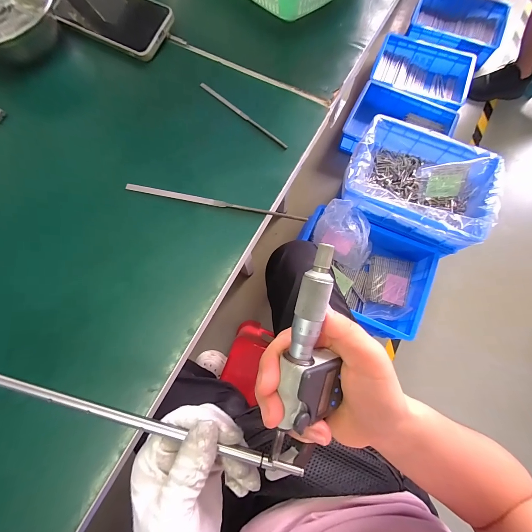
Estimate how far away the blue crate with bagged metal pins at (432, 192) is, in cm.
78.1
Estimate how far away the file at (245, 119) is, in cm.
30.3
